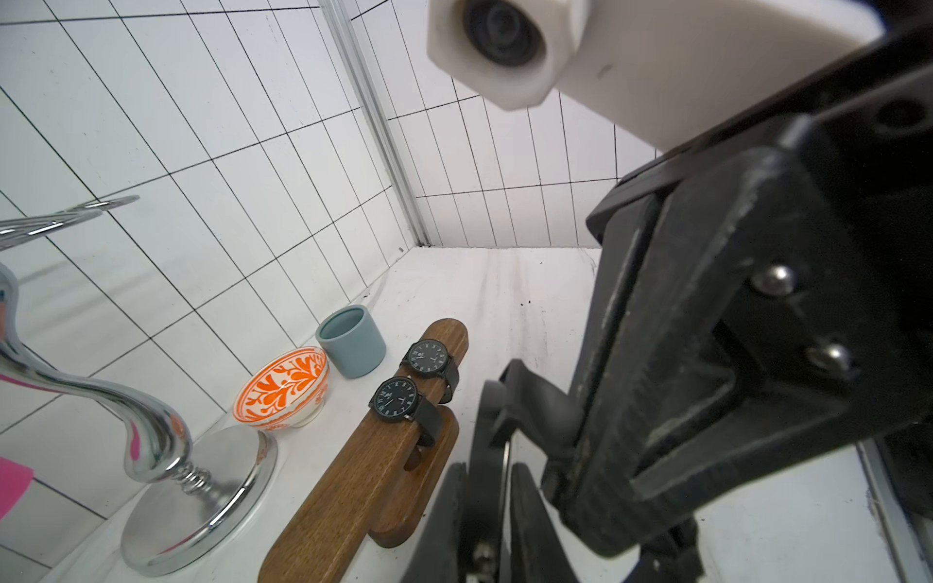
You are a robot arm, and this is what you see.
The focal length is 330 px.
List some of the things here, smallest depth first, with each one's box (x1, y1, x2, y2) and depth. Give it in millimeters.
1. wooden watch stand: [258, 319, 468, 583]; 240 mm
2. silver metal stand: [0, 197, 277, 576]; 339 mm
3. orange patterned bowl: [233, 347, 329, 430]; 423 mm
4. blue ceramic cup: [315, 305, 386, 378]; 436 mm

